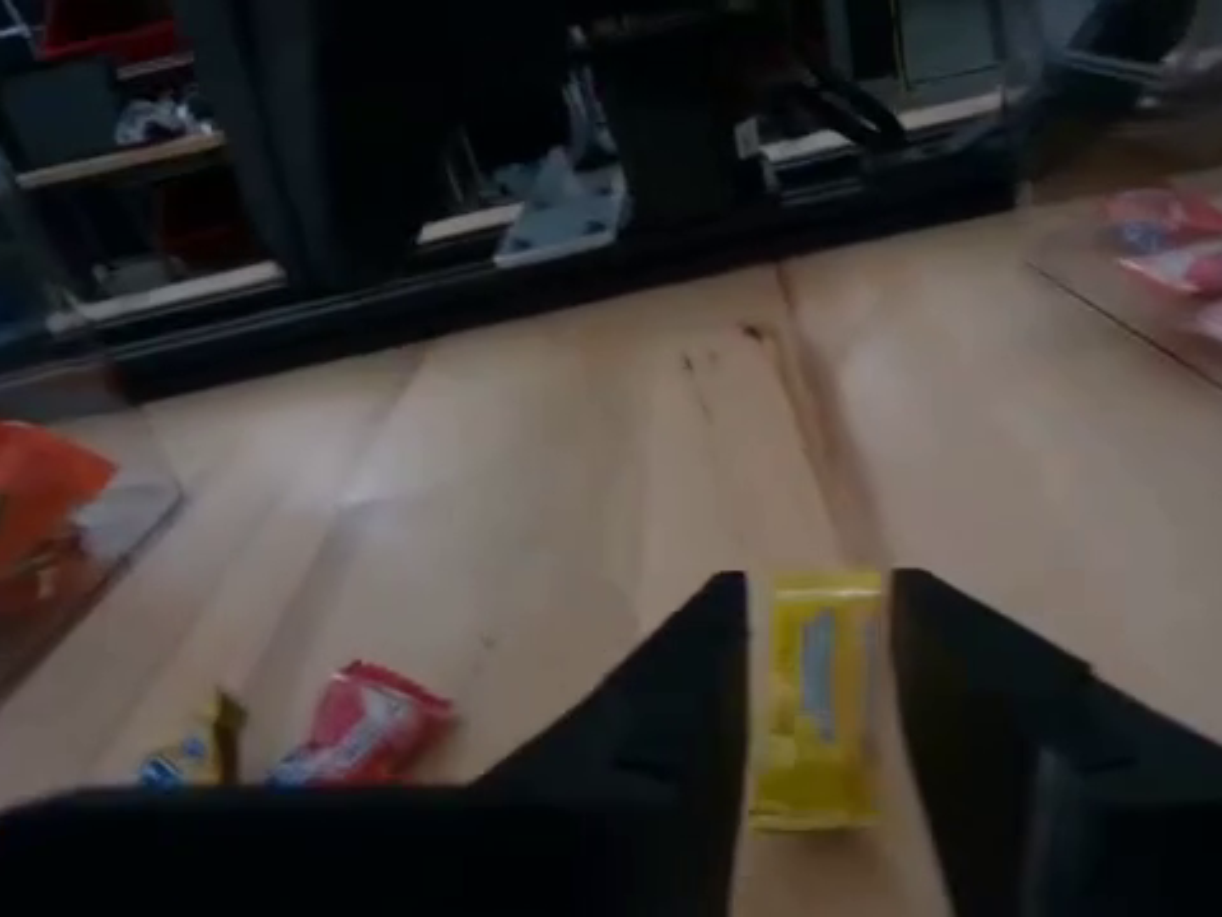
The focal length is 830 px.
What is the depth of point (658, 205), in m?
0.32
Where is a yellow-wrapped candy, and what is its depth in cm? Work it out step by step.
Location: (815, 773)
Edge pixels: (770, 698), (867, 702)
Apparent span = √((867 − 770)² + (702 − 698)²) = 97 px
True span ≈ 1.5 cm
Distance = focal length × true span ÷ apparent span = 830 × 1.5 ÷ 97 = 12.8 cm
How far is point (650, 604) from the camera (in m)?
0.18
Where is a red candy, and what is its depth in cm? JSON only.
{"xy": [380, 714], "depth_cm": 15.2}
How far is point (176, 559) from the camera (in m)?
0.23
